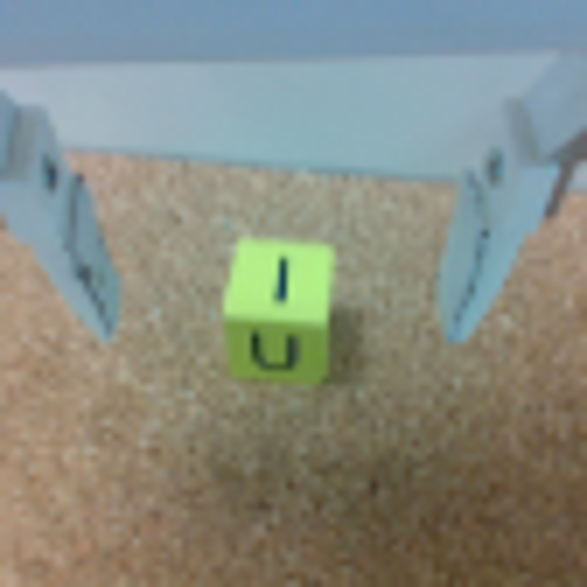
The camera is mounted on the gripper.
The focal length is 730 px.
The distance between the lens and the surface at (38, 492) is 23.3 cm.
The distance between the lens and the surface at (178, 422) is 24.8 cm.
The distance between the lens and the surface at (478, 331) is 27.4 cm.
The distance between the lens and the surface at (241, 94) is 31.6 cm.
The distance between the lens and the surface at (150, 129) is 32.7 cm.
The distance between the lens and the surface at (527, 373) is 26.4 cm.
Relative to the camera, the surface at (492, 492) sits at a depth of 23.5 cm.
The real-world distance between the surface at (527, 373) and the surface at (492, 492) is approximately 4.9 cm.
